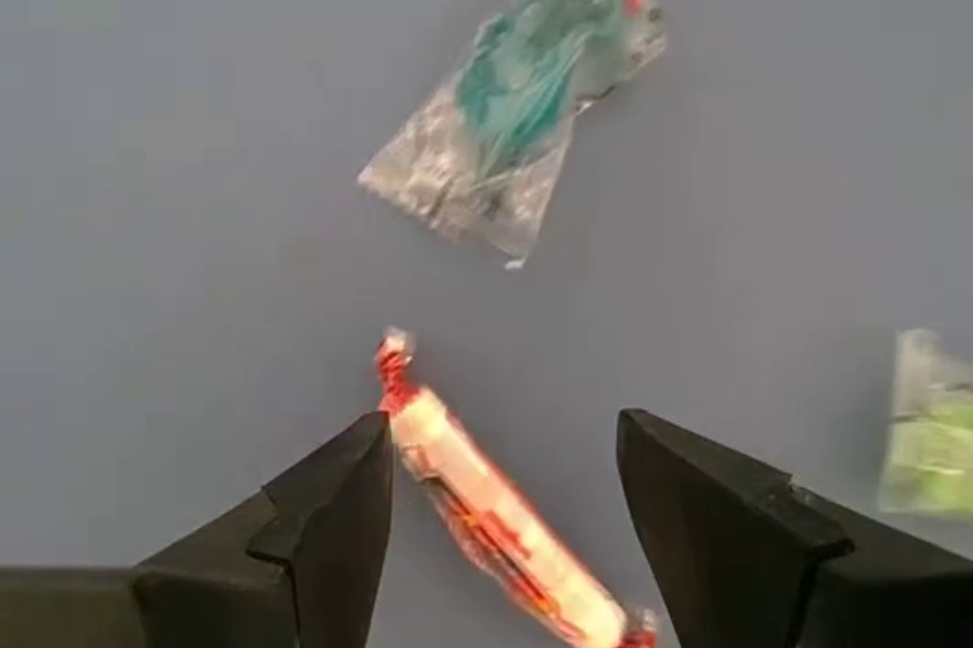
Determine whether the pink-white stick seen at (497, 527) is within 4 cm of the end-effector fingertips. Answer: yes
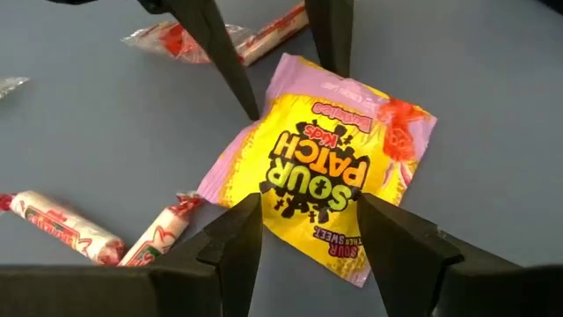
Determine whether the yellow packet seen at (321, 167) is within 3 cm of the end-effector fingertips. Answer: yes
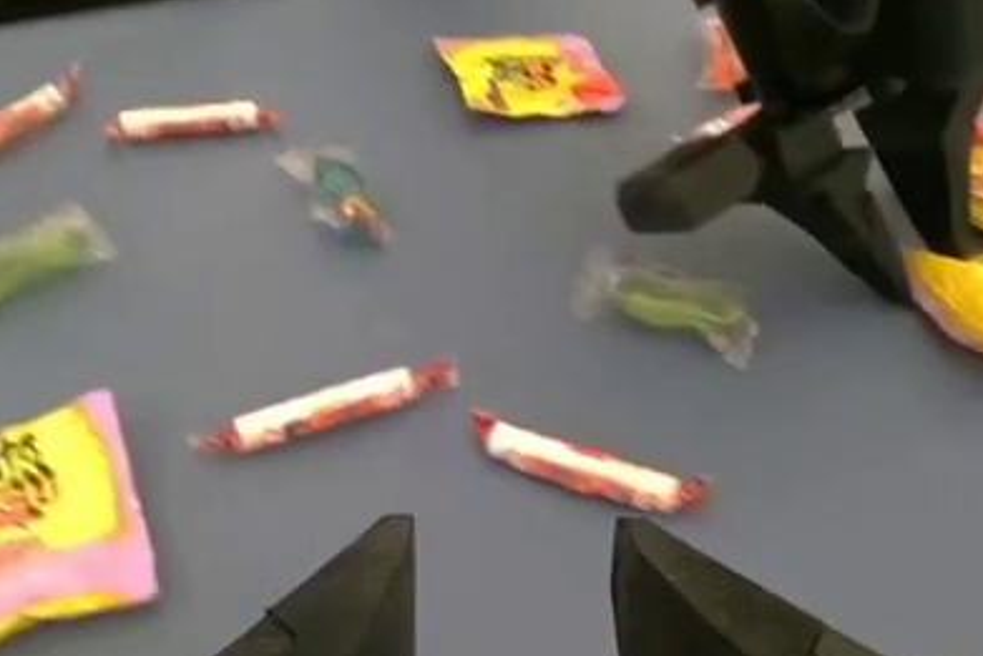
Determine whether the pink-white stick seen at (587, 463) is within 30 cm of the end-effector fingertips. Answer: yes
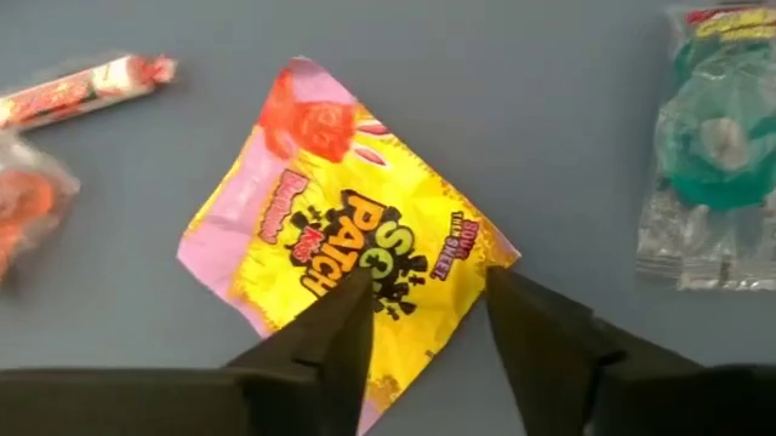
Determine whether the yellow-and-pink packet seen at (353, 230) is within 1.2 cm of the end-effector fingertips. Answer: no
